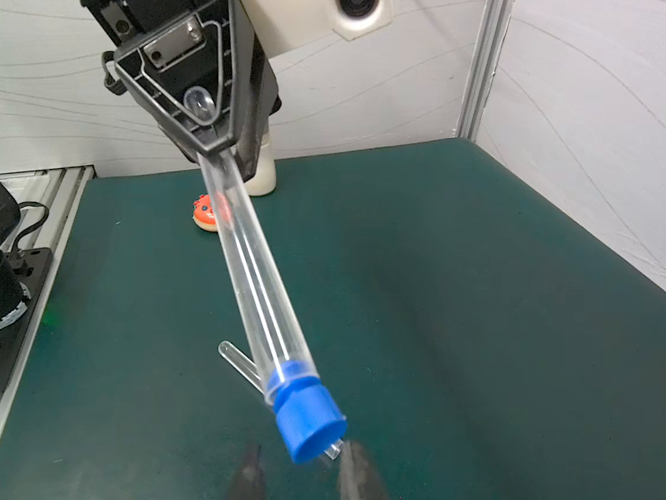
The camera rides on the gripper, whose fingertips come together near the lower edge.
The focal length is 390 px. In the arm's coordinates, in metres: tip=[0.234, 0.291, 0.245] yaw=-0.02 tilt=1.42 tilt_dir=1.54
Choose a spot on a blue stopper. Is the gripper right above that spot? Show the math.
Blue stopper: at (310, 424)
Where the gripper would land: (300, 467)
Gap right in the picture ~ 0.002 m
Gap up in the picture ~ 0.005 m
Picture right, in the arm's axes = (cos(yaw), sin(yaw)) = (cos(-0.02), sin(-0.02)) = (1.000, -0.020)
Picture up, in the arm's axes = (-sin(yaw), cos(yaw)) = (0.020, 1.000)
Move = gap right * picture right + gap up * picture up = 0.002 * (1.000, -0.020) + 0.005 * (0.020, 1.000) = (0.002, 0.005) m
Target = tip + move = (0.234, 0.291) + (0.002, 0.005) = (0.236, 0.296) m
Length of the move = sqrt(0.002**2 + 0.005**2) = 0.005 m
Lined up (within 0.02 m)? 0.005 < 0.02, so yes
